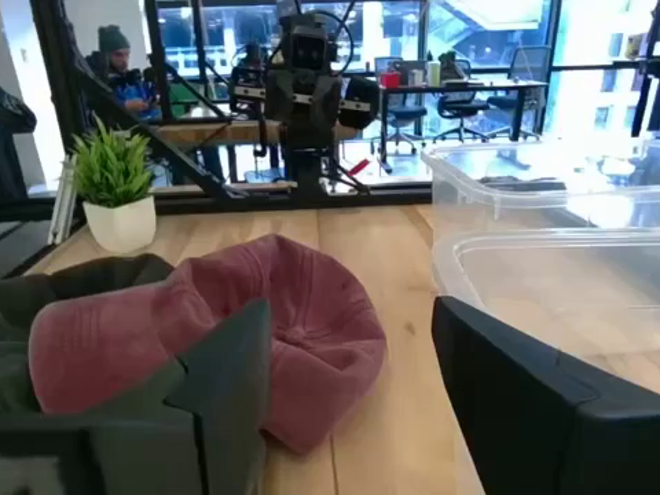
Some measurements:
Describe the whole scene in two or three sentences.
A gripper reaches over a wooden table that holds caps, a small potted plant and clear plastic containers. Behind the table stands dark robotic equipment, and a person in a beanie is at the left. Desks, office chairs and large windows fill the background.

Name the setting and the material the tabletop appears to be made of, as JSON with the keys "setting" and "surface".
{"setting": "office or lab", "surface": "light wood"}

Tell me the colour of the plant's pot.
The plant's pot is white.

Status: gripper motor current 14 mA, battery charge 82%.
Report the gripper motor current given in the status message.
The gripper motor current is 14 mA.

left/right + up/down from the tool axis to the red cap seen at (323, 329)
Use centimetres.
left: 0.6; down: 12.7

